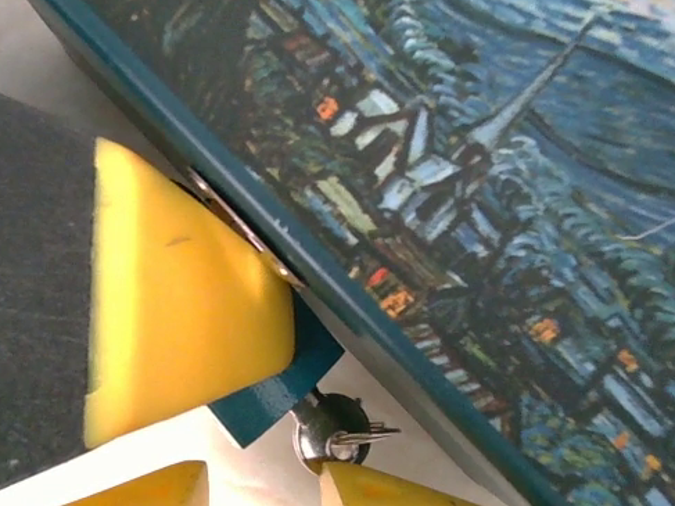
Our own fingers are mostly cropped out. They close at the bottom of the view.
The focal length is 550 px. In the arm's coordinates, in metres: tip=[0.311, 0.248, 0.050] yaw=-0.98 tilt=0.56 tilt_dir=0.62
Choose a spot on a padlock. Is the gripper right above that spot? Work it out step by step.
Padlock: at (329, 431)
Spot straight below the gripper: (270, 442)
Error right in the image ≈ 0.013 m
Error up in the image ≈ 0.005 m
Image right, in the arm's axes = (cos(yaw), sin(yaw)) = (cos(-0.98), sin(-0.98)) = (0.557, -0.830)
Image up, in the arm's axes = (-sin(yaw), cos(yaw)) = (0.830, 0.557)
Move = error right × image right + error up × image up = 0.013 × (0.557, -0.830) + 0.005 × (0.830, 0.557) = (0.011, -0.008) m
Goal = tip + move = (0.311, 0.248) + (0.011, -0.008) = (0.322, 0.240) m
Length of the move = √(0.011² + (-0.008)²) = 0.014 m
Lined up (within 0.02 m)? 0.014 < 0.02, so yes
